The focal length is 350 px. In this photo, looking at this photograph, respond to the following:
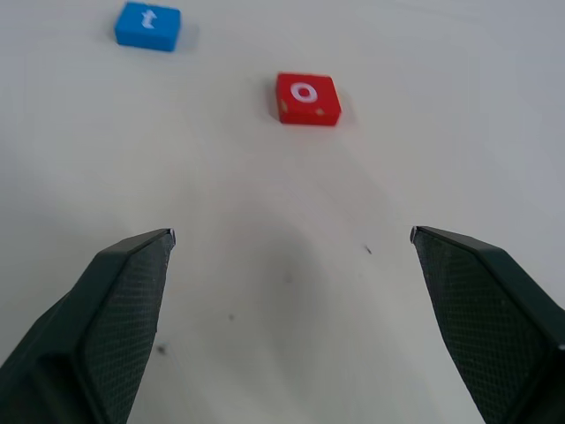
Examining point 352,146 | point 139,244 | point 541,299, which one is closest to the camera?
point 541,299

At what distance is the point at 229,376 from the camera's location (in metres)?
0.11

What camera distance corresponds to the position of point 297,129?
0.18 meters

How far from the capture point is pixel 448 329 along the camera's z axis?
8.3 cm

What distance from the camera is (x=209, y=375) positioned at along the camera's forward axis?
0.356ft

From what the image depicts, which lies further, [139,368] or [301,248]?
[301,248]

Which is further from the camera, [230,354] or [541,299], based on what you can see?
[230,354]

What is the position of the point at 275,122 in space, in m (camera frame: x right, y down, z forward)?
(-0.001, -0.047, 0.184)

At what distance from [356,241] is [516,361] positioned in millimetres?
89

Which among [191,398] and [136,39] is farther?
[136,39]

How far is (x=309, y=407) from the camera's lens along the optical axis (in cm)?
11.1

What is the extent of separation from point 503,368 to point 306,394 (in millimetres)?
66

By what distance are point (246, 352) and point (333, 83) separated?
0.15m

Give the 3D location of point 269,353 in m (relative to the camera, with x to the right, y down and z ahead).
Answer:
(-0.003, 0.048, 0.118)

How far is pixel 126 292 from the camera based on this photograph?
71 mm

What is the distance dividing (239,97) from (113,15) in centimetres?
10.3

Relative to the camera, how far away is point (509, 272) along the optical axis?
6.8 centimetres

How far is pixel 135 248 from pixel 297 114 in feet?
0.41

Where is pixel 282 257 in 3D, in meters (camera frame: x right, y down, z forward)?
(0.002, 0.018, 0.140)

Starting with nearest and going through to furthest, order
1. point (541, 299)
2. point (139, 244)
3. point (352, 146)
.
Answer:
point (541, 299), point (139, 244), point (352, 146)

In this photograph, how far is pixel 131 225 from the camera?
5.13 inches

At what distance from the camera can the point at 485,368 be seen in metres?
0.07
